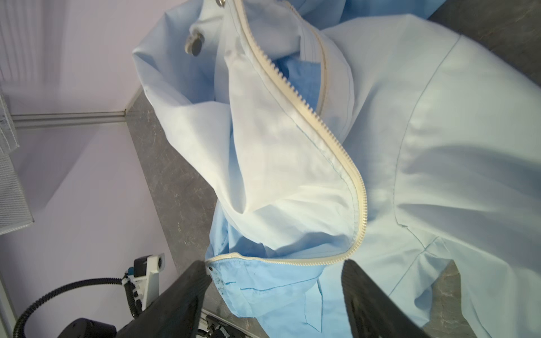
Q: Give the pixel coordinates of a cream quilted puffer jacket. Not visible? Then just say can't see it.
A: can't see it
Q: Operator check: the jacket near (439,146) left or right of TCP? Not visible? Then just say can't see it.
A: right
